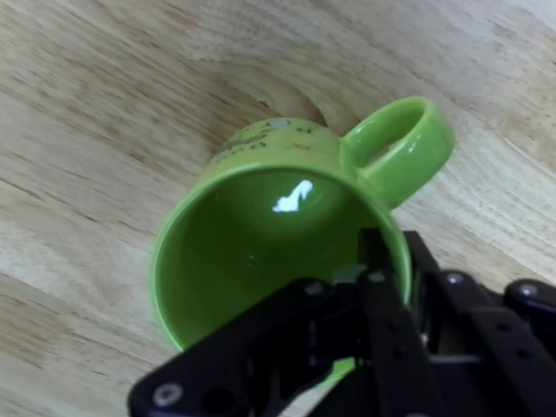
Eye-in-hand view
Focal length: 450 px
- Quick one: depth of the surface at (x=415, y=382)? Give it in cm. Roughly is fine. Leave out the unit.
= 8
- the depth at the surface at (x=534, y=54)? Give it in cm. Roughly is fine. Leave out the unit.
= 21
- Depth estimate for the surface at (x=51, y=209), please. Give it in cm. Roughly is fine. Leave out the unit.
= 24
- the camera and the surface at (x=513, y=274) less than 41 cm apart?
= yes
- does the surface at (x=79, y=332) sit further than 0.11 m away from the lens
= yes
